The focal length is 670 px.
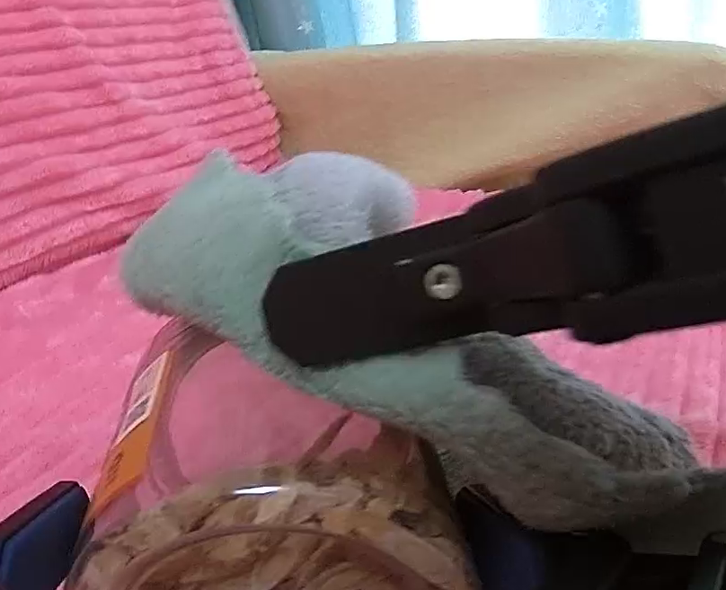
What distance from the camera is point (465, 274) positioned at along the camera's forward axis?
0.092 meters

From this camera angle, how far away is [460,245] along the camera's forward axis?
0.304ft

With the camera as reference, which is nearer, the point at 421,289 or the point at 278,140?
the point at 421,289

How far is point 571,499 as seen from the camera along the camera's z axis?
9.7 centimetres

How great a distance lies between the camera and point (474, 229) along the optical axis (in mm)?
93

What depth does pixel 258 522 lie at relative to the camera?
0.097 m

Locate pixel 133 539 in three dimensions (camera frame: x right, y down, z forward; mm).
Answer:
(-36, 38, 97)

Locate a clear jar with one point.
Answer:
(263, 559)

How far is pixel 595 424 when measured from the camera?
0.105 m

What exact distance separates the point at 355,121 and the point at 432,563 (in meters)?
0.711

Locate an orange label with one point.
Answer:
[144,406]

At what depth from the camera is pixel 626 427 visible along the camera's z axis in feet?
0.346

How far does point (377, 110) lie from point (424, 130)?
6.3 cm

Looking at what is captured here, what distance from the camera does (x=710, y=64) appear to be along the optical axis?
1.988ft

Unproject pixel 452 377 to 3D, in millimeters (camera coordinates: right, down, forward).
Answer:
(14, 12, 103)

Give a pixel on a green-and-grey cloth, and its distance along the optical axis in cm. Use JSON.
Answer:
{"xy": [392, 383], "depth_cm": 10.3}

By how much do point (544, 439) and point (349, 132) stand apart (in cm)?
70.4

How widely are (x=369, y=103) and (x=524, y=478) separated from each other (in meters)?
0.707
